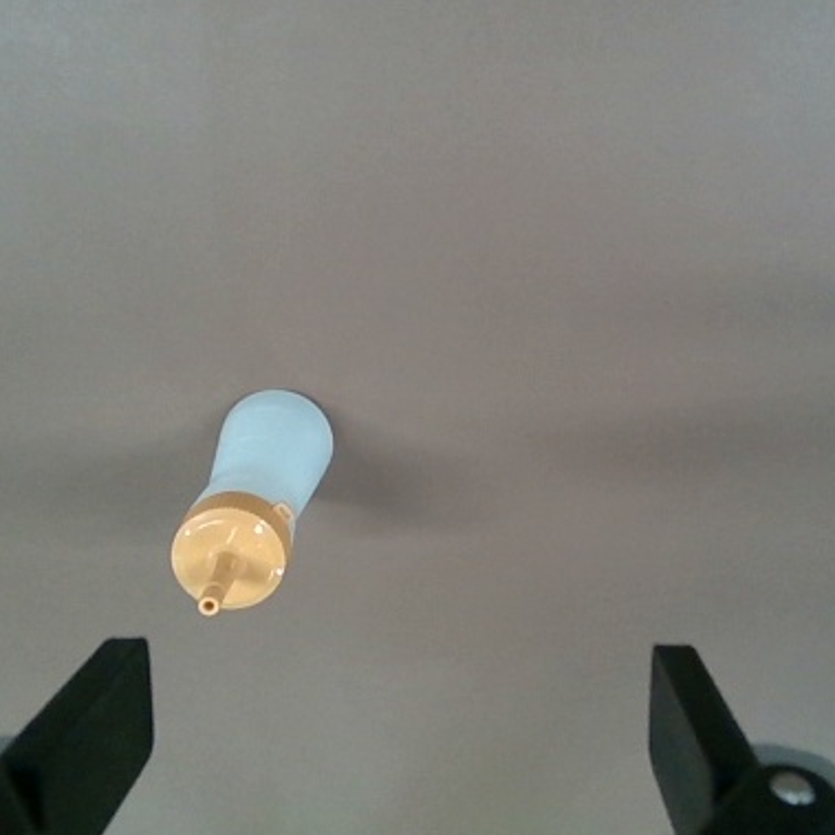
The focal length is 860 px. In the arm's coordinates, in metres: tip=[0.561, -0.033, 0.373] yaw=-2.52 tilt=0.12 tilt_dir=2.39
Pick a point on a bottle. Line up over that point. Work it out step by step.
Bottle: at (230, 556)
Going straight down, the gripper lands at: (425, 309)
Gap right in the picture ≈ -0.090 m
Gap up in the picture ≈ -0.084 m
Picture right, in the arm's axes = (cos(yaw), sin(yaw)) = (cos(-2.52), sin(-2.52)) = (-0.813, -0.582)
Picture up, in the arm's axes = (-sin(yaw), cos(yaw)) = (0.582, -0.813)
Move = gap right * picture right + gap up * picture up = -0.090 * (-0.813, -0.582) + (-0.084) * (0.582, -0.813) = (0.024, 0.121) m
Goal = tip + move = (0.561, -0.033) + (0.024, 0.121) = (0.585, 0.088) m
Length of the move = sqrt(0.024^2 + 0.121^2) = 0.123 m
Already lined up (within 0.02 m)? 0.123 >= 0.02, so no
